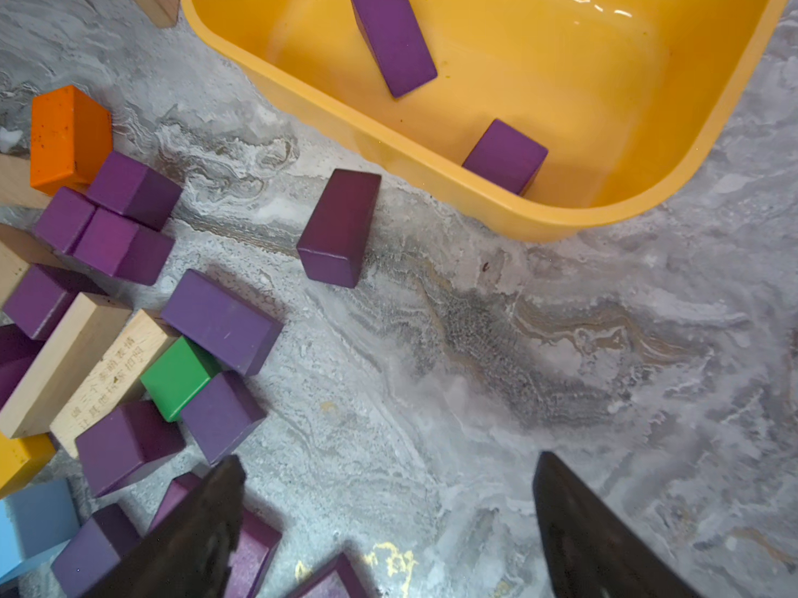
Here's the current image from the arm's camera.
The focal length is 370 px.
> is it lined up with the purple bar at (x=333, y=241) within 1 centimeter or not
No
> Relative to the claw's center line in the wrist camera, how far up or down is the purple cube at (x=384, y=13), in centimeters? Number only. Positive means up.
11.6
> Exercise: find the lateral displacement from the fingertips to the purple brick at (x=214, y=317). Give it in centimeters. Number only. Count right as positive.
-9.1
> From where this photo was taken, how far away is the purple bar at (x=333, y=241), in centimeters? Number only.
18.7
> Relative to the gripper, how far over to the left or right is the green block at (x=182, y=371), in centimeters? Number only. Count right as positive.
-10.7
> remaining gripper advance to the purple cube at (x=384, y=13), in centimeters? Number only.
18.7
> Along the approach direction, how far must the gripper still advance to reach the purple brick at (x=214, y=317), in centimeters? Number only.
10.0
> Lateral shift needed to align the end effector with the purple cube at (x=384, y=13), in centimeters? Number only. Count right as positive.
-0.1
